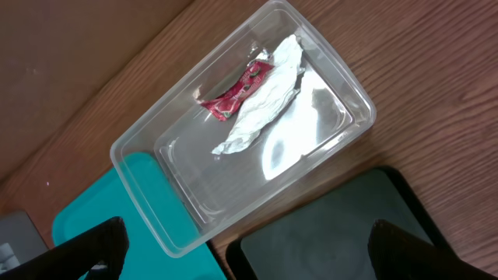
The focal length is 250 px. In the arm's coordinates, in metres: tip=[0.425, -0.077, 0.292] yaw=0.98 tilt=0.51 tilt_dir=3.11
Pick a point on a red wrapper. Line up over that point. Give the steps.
Red wrapper: at (222, 106)
Where the gripper would land: (302, 161)
Offset right in the image ≈ -0.120 m
Offset up in the image ≈ 0.084 m
Image right, in the arm's axes = (cos(yaw), sin(yaw)) = (cos(0.98), sin(0.98)) = (0.557, 0.830)
Image up, in the arm's axes = (-sin(yaw), cos(yaw)) = (-0.830, 0.557)
Move = offset right × image right + offset up × image up = -0.120 × (0.557, 0.830) + 0.084 × (-0.830, 0.557) = (-0.137, -0.053) m
Goal = tip + move = (0.425, -0.077) + (-0.137, -0.053) = (0.288, -0.130) m
Length of the move = √((-0.137)² + (-0.053)²) = 0.147 m
Lined up before moving (within 0.02 m)? 0.147 ≥ 0.02, so no
